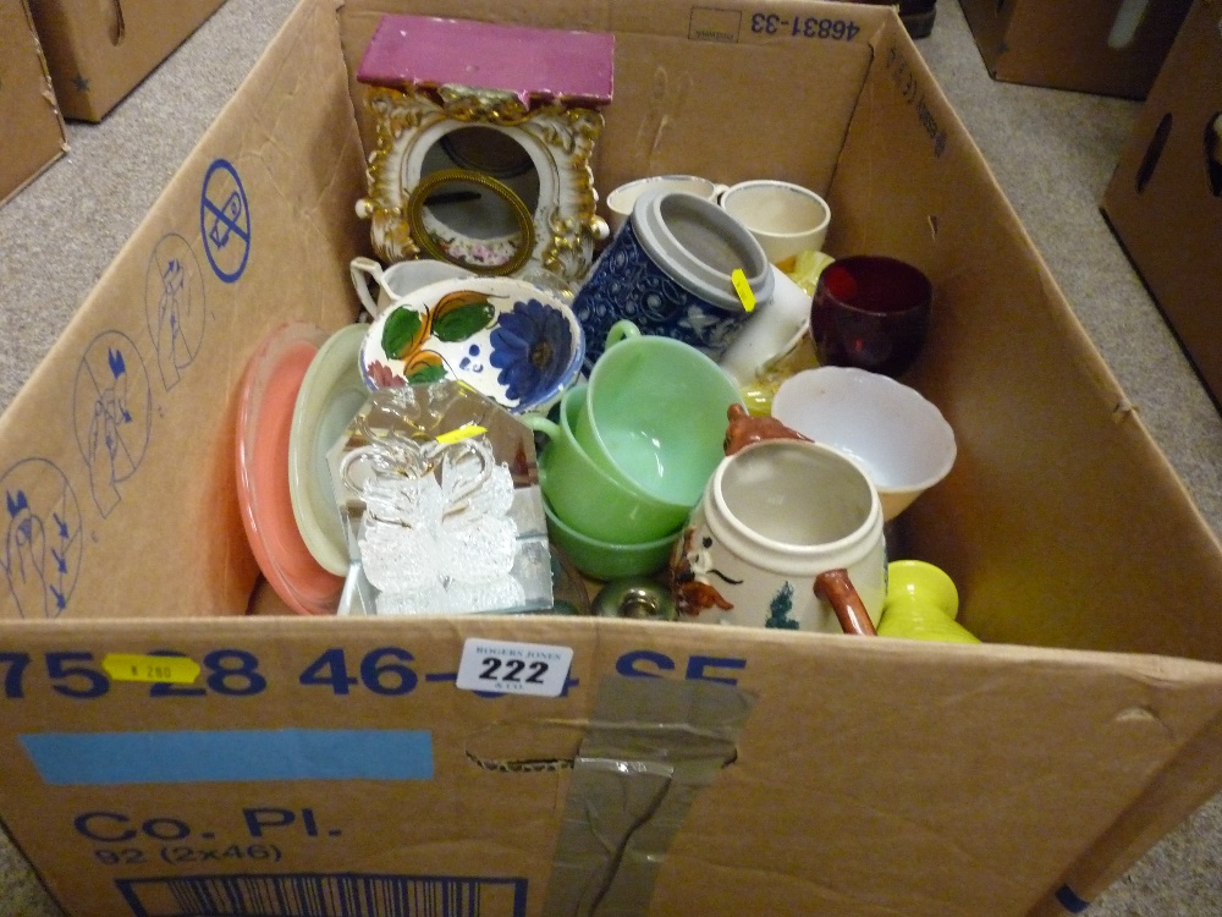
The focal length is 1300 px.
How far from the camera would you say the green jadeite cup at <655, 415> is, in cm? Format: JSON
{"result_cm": 67.1}
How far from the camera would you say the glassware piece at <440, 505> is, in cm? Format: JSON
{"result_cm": 58.9}
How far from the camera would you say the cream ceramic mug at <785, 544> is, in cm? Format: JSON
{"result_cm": 52.2}
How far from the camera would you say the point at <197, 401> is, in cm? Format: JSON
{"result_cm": 57.3}
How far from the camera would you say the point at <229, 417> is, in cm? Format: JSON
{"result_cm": 60.3}
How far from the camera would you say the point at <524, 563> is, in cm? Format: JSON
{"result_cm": 58.2}
